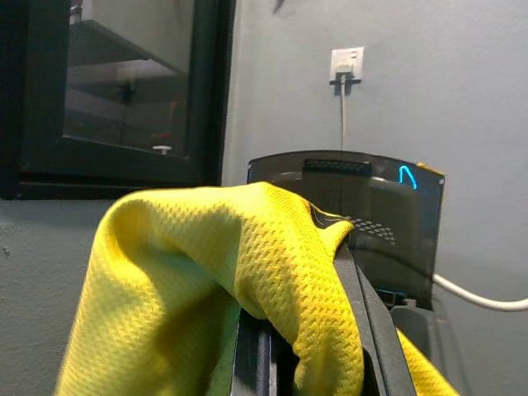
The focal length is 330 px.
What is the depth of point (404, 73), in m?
0.828
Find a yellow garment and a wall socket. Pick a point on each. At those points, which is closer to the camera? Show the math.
Yellow garment: at (180, 257), depth ~ 7.9 cm
Wall socket: at (347, 59), depth ~ 87.2 cm
Depths: 7.9 < 87.2
Closer to the camera: yellow garment
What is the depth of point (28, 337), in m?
0.496
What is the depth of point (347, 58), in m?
0.872
